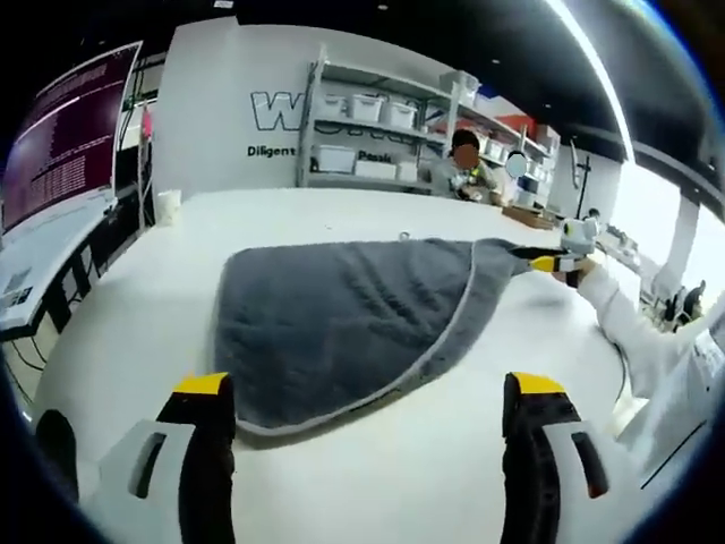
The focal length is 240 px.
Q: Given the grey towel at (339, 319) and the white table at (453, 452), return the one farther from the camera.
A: The grey towel
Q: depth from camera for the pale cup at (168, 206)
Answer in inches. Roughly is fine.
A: 17in
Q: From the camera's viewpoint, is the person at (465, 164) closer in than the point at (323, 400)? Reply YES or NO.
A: NO
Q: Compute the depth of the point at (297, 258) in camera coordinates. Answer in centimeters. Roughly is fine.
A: 37cm
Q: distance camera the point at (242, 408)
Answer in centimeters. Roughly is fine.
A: 14cm
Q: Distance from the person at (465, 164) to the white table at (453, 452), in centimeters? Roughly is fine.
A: 178cm
